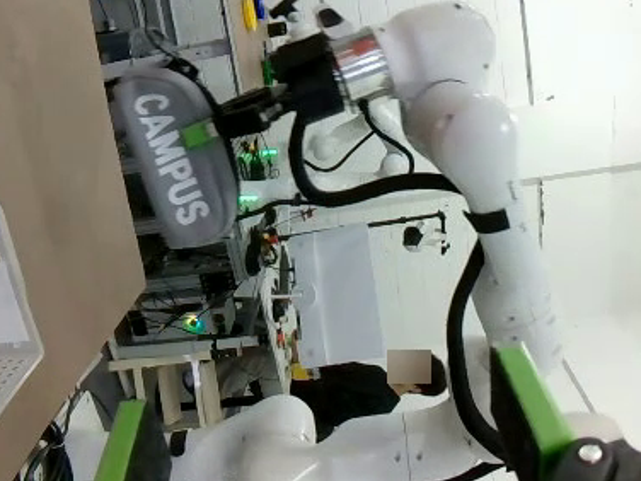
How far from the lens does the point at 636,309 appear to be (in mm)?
4321

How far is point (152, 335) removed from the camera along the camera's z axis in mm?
2994

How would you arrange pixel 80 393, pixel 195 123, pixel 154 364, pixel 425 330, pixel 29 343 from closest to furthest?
pixel 29 343 < pixel 195 123 < pixel 80 393 < pixel 154 364 < pixel 425 330

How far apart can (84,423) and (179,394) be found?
2.26 meters

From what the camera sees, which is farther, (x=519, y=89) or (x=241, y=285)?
(x=519, y=89)

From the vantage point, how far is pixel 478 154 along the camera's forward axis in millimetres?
599

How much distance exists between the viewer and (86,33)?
2.851ft

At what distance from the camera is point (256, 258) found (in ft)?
9.25

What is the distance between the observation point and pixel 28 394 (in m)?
0.61

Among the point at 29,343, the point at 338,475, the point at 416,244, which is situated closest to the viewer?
the point at 29,343

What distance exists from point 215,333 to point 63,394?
7.732 ft

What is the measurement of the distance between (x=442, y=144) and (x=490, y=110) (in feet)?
0.20

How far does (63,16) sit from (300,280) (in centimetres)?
194.8

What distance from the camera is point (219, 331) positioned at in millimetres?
3043

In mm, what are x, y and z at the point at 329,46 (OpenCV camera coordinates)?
(10, -201, 624)

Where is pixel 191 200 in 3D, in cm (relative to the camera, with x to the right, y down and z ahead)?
(-14.0, -4.3, 66.5)

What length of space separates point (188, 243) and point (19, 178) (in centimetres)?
21.3

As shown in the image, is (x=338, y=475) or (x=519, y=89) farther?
(x=519, y=89)

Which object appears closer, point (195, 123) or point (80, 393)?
point (195, 123)

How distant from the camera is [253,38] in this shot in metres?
2.51

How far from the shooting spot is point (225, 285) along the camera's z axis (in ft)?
9.63

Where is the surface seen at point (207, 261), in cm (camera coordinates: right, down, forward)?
(-53.7, 10.3, 290.8)

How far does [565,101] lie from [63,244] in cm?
386.1
